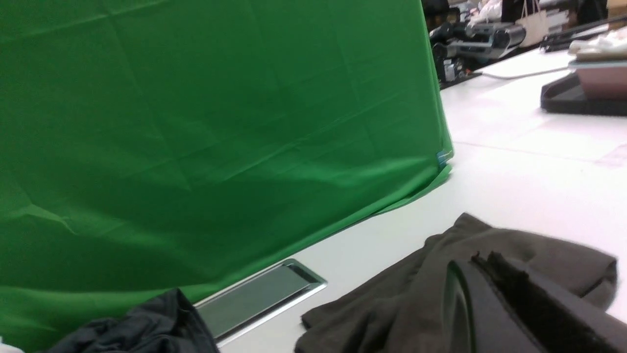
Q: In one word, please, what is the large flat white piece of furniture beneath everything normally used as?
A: Table
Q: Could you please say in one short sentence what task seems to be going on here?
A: The gripper seems to be handling a dark cloth on a white table.
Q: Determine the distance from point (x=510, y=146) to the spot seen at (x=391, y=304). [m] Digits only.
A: 0.660
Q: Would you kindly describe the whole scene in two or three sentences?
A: A white tabletop is partly screened off by a large upright panel covered in green fabric. A crumpled dark greyish-brown cloth lies in front near the dark gripper, with a flat silver-edged rectangular object and more dark fabric to the left. Assorted equipment and other items can be seen in the background at the upper right.
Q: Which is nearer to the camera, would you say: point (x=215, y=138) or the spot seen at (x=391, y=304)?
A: spot seen at (x=391, y=304)
